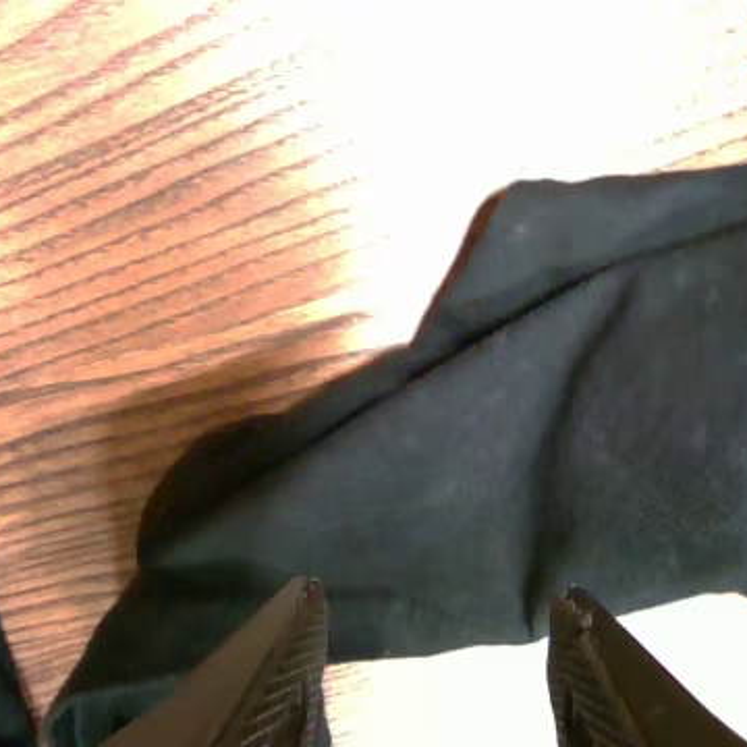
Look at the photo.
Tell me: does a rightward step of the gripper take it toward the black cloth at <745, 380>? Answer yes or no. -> Yes.
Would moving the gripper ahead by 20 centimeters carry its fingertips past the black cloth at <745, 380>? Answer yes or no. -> Yes.
